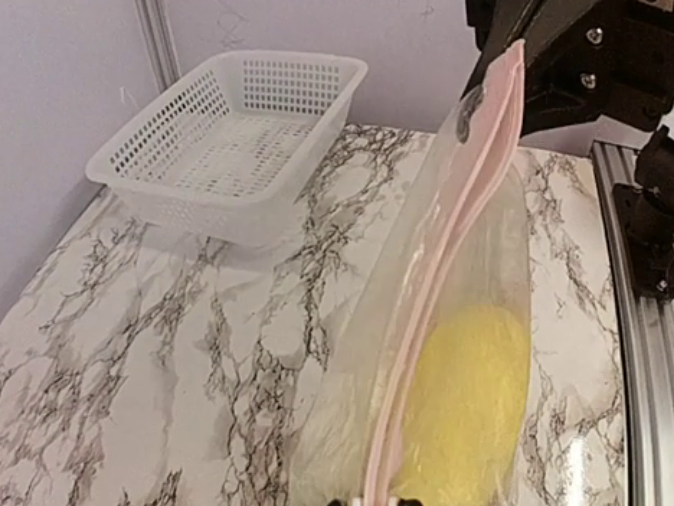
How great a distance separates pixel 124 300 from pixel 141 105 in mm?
400

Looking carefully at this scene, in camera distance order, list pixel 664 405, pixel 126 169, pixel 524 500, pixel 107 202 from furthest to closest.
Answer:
1. pixel 107 202
2. pixel 126 169
3. pixel 664 405
4. pixel 524 500

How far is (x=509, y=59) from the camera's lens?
133mm

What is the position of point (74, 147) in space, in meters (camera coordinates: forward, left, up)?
(0.632, 0.385, 0.154)

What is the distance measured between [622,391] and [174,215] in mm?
519

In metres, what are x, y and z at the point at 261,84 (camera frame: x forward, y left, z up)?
(0.739, 0.122, 0.268)

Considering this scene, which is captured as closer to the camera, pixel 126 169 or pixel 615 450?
pixel 615 450

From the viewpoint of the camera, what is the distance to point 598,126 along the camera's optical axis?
26.01 inches

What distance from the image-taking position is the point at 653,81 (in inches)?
6.31

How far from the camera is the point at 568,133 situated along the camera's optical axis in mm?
684

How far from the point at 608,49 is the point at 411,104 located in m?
0.60

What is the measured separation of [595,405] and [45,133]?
72.9 centimetres

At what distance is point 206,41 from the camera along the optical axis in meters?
0.75

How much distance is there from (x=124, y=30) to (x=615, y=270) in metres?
0.79

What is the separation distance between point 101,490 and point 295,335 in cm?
24.2

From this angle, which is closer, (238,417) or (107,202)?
(238,417)

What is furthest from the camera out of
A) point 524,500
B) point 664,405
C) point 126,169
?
point 126,169

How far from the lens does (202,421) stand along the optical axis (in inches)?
16.28

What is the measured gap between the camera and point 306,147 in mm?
518

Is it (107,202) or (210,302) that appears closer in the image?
(210,302)

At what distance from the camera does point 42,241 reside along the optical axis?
23.43 inches

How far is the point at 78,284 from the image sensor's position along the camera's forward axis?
21.39 inches

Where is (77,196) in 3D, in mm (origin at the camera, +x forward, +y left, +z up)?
(650, 386, 84)
